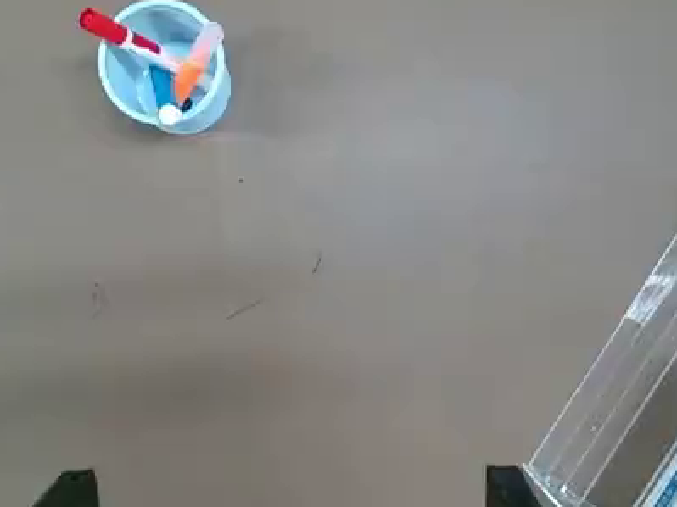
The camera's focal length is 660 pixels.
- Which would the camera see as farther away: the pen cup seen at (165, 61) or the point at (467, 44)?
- The point at (467, 44)
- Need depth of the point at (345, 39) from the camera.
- Around 0.567 meters
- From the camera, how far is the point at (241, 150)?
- Around 0.570 meters
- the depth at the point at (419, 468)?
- Around 0.599 meters
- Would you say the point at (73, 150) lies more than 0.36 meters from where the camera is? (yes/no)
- Yes
